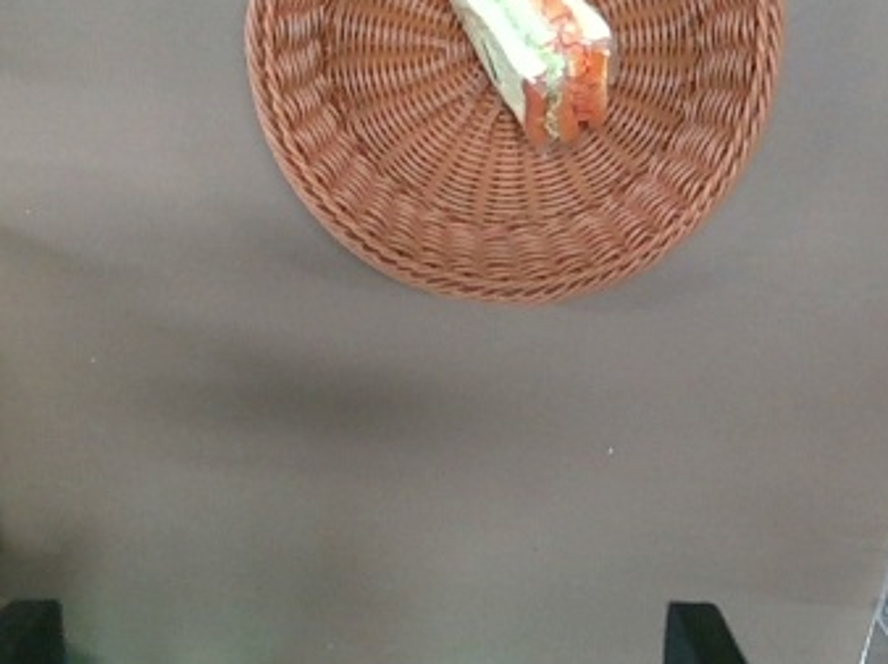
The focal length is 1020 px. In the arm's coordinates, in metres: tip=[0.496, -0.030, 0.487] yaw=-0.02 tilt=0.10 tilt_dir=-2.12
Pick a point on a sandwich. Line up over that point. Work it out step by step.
Sandwich: pixel (537, 35)
Spot straight below the gripper: (461, 185)
Gap right in the picture ≈ 0.040 m
Gap up in the picture ≈ 0.088 m
Picture right, in the arm's axes = (cos(yaw), sin(yaw)) = (cos(-0.02), sin(-0.02)) = (1.000, -0.020)
Picture up, in the arm's axes = (-sin(yaw), cos(yaw)) = (0.020, 1.000)
Move = gap right * picture right + gap up * picture up = 0.040 * (1.000, -0.020) + 0.088 * (0.020, 1.000) = (0.042, 0.087) m
New position = tip + move = (0.496, -0.030) + (0.042, 0.087) = (0.538, 0.057) m
Distance to move = sqrt(0.042^2 + 0.087^2) = 0.097 m
Lined up before the move (within 0.02 m)? 0.097 >= 0.02, so no
